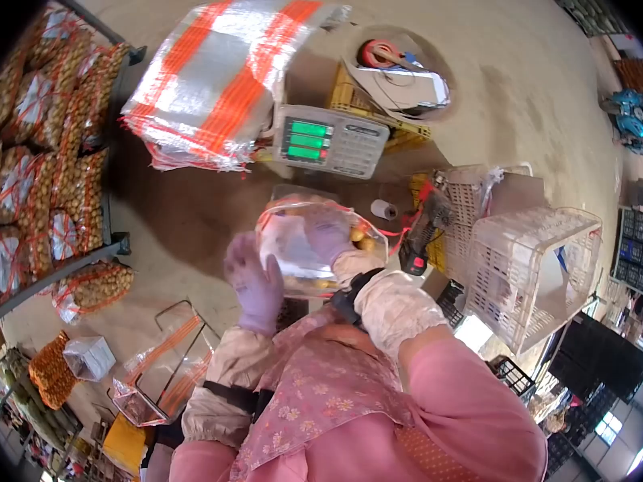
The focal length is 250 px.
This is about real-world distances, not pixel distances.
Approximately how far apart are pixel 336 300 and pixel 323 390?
0.192m

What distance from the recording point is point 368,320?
37.9 centimetres

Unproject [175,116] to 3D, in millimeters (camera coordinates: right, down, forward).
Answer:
(-391, -339, 514)

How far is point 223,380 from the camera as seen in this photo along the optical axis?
0.311 m

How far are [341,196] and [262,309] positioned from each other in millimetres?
896

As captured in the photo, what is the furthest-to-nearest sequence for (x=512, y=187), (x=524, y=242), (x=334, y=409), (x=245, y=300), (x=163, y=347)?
1. (x=163, y=347)
2. (x=512, y=187)
3. (x=524, y=242)
4. (x=245, y=300)
5. (x=334, y=409)

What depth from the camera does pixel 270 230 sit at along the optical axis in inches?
21.14

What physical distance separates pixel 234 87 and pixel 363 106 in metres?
0.385

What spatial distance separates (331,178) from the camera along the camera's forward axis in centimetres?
118.3

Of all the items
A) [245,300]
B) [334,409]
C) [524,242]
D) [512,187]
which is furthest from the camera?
[512,187]

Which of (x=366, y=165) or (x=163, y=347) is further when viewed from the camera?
(x=163, y=347)

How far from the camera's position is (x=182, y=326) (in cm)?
109.3

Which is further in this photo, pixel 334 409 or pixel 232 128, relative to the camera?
pixel 232 128

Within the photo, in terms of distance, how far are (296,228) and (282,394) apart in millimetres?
362

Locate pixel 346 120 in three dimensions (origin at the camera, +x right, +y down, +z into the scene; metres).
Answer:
(0.054, -0.269, 0.500)

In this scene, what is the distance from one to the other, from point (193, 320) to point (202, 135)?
1.028m

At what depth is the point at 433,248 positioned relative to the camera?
119.0cm

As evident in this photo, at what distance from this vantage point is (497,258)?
0.583 meters

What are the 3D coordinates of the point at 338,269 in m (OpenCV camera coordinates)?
(0.032, 0.052, 0.454)

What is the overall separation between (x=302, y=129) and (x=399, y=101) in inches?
13.22

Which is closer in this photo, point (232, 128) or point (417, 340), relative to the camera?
point (417, 340)

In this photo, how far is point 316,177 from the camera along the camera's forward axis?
1.188 m

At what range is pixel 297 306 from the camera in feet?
3.446
